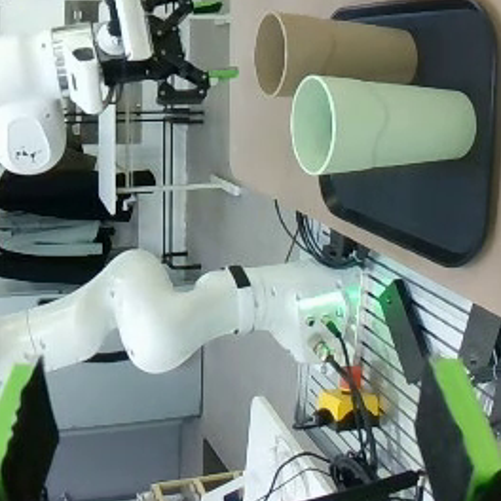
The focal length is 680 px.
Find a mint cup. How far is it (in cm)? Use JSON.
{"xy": [352, 124], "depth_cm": 55.0}
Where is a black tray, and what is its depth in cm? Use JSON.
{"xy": [427, 207], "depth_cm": 68.3}
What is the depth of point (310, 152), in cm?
60.9
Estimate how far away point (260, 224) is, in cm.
334.4
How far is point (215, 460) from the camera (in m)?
4.41
